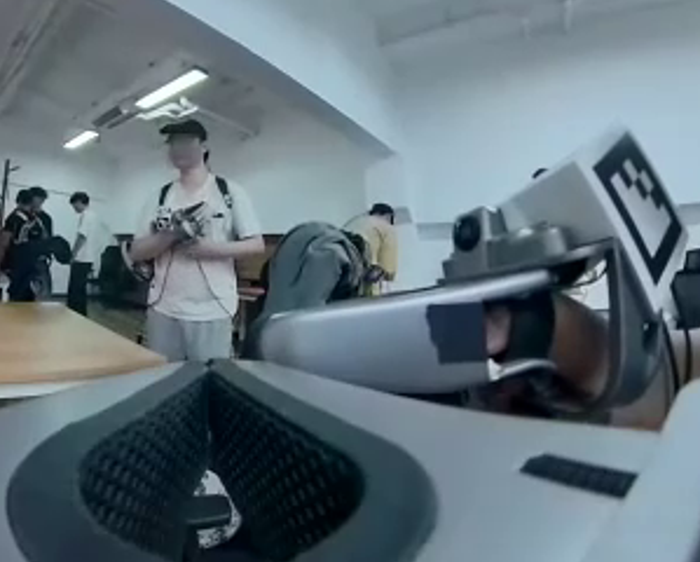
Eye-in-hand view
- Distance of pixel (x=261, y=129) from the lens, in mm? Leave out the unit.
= 5016
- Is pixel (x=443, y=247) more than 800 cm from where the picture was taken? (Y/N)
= N.
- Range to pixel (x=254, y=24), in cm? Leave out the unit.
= 177.5
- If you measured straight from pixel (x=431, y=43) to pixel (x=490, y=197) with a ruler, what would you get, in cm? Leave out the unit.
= 184.5
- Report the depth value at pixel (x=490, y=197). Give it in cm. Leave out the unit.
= 396.2
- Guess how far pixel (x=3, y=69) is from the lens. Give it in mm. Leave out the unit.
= 2870
